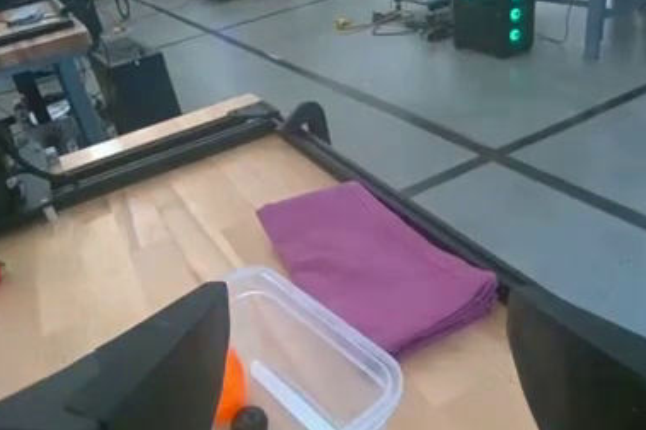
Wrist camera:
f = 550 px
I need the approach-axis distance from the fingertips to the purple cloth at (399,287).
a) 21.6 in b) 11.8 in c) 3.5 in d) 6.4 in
b)

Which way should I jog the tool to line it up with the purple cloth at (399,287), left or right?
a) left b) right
b)

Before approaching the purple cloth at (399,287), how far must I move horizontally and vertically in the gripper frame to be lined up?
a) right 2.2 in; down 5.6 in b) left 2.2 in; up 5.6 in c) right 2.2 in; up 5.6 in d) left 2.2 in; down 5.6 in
a)

